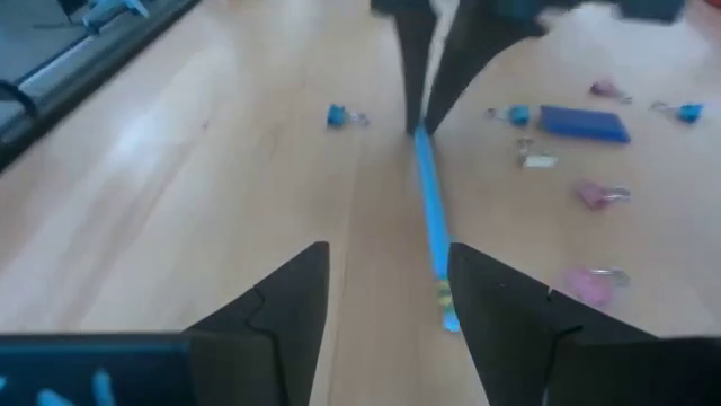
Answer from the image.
Aim at the blue eraser located at 577,123 image vertical direction: up
the blue eraser located at 577,123 left/right of gripper: right
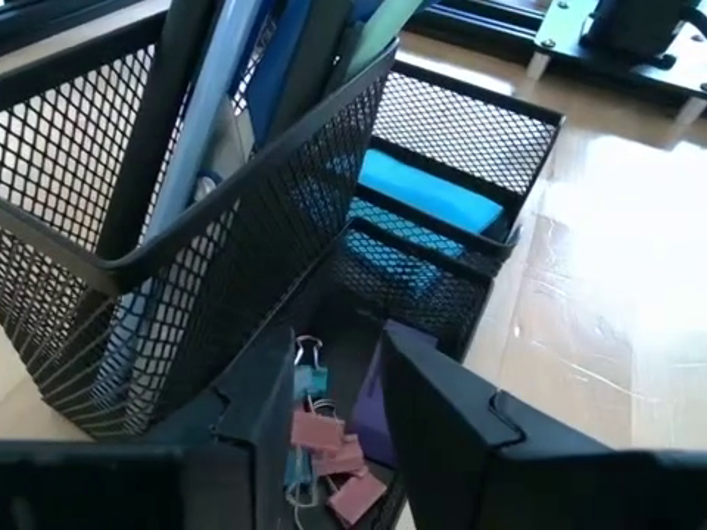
Aim at the organizer located at 5,214 image vertical direction: up
the organizer located at 5,214 left/right of gripper: left
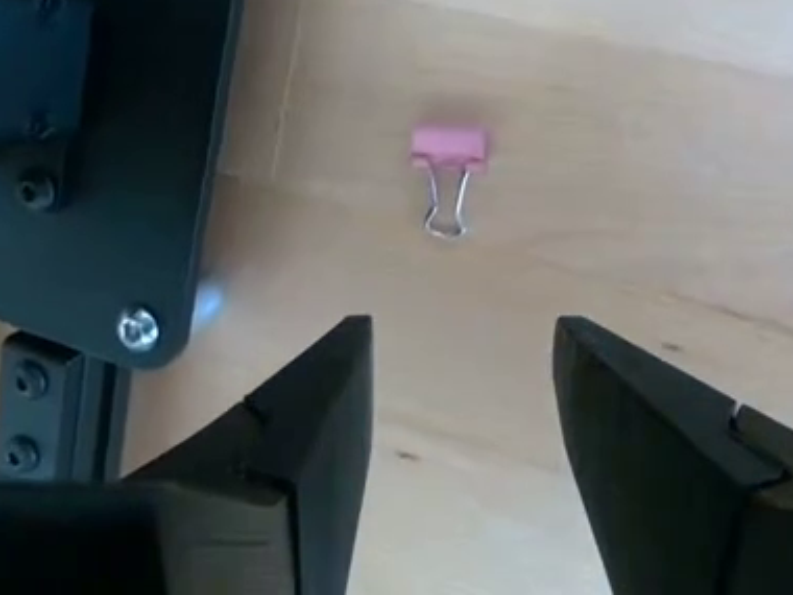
Aim at the small pink binder clip image vertical direction: up
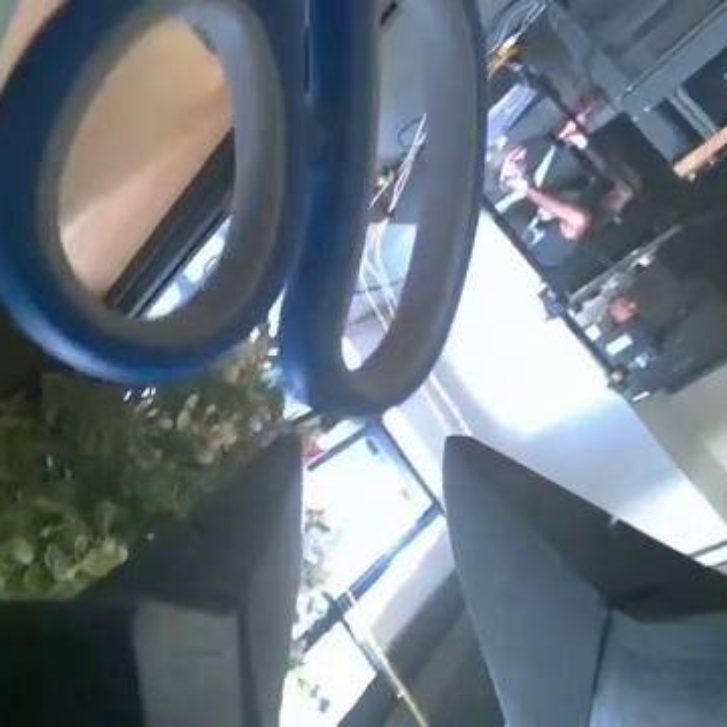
Aim at the blue-handled scissors image vertical direction: up
